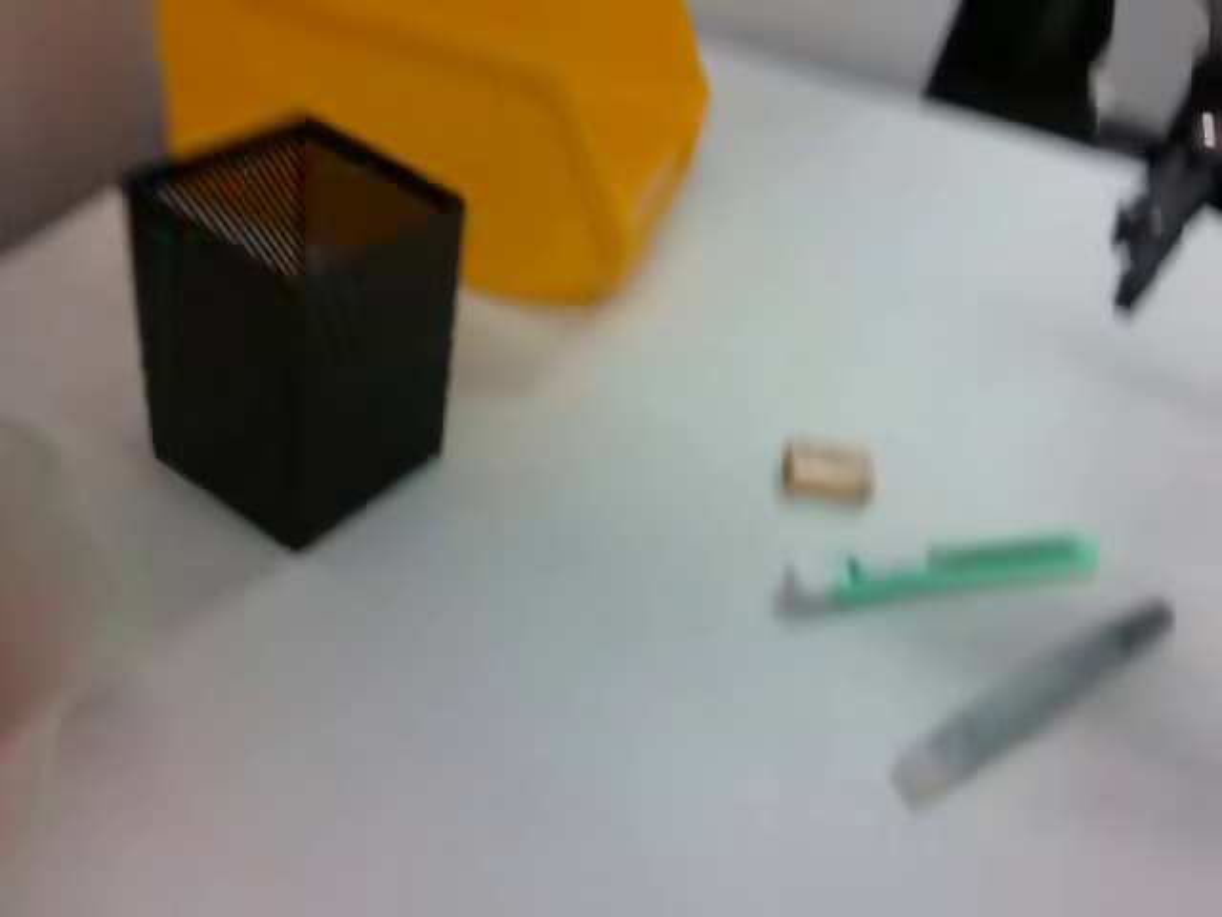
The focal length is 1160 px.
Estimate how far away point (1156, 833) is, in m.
0.359
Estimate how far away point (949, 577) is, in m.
0.418
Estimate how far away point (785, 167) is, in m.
0.663
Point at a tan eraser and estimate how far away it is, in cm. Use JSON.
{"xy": [829, 472], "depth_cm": 44.5}
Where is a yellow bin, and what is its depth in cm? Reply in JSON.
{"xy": [558, 109], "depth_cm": 42.3}
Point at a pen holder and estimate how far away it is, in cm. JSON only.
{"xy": [312, 297], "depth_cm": 31.0}
